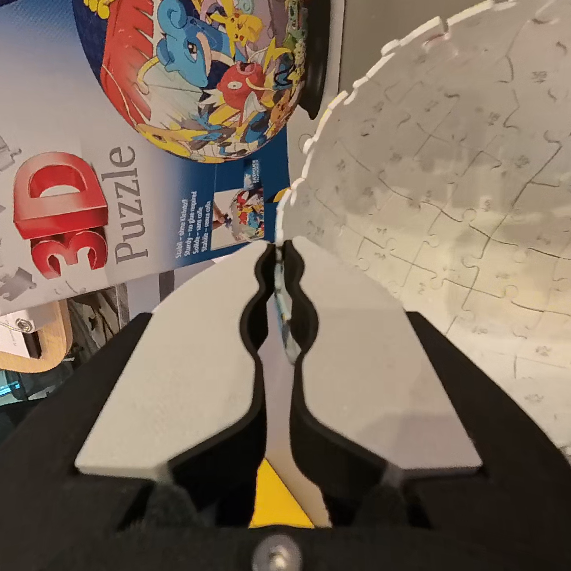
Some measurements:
i need the depth for the spot at (88, 373)

Looks like 79 millimeters.

For this image, determine the depth of the spot at (247, 369).

80 millimeters.

What distance separates the spot at (443, 481) from the camera?

The depth is 62 millimeters.

Give an estimate of the distance between the spot at (247, 369) and the spot at (204, 341).

Roughly 13 millimeters.

Is the spot at (295, 385) farther from the camera than the spot at (409, 126)? Return a boolean.

false

The spot at (68, 331) — depth?

Estimated at 315 millimeters.

the camera and the spot at (204, 341) less than 100 millimeters apart? Return a boolean.

true

